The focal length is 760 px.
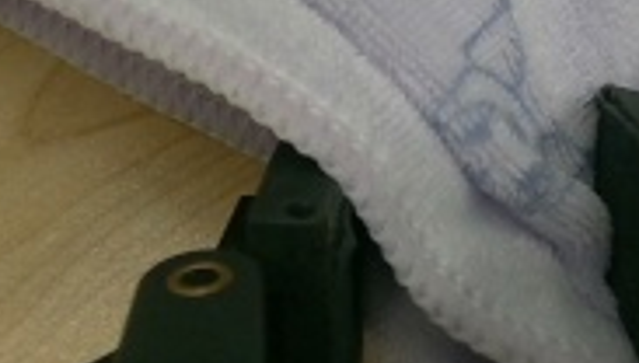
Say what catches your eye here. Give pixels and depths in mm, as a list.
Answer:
- hem [487,218]: 82 mm

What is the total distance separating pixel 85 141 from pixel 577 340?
2.87 inches

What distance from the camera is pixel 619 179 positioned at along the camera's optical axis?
8.1cm

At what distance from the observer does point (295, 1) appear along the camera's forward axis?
0.083m

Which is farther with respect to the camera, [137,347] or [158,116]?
[158,116]

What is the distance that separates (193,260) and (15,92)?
58mm

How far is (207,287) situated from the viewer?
6.8 centimetres

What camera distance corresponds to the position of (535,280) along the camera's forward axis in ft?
0.269

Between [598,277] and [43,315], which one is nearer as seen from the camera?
[598,277]

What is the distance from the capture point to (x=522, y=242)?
3.28 inches

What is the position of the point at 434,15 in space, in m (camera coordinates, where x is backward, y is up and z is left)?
(-0.084, 0.019, -0.013)

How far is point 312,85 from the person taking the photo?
80 mm

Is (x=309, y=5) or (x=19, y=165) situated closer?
(x=309, y=5)

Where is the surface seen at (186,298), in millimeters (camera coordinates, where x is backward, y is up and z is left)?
(-66, -10, 11)

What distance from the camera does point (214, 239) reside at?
110 millimetres

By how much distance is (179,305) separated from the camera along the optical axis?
2.59 inches

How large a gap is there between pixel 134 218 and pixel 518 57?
58 mm
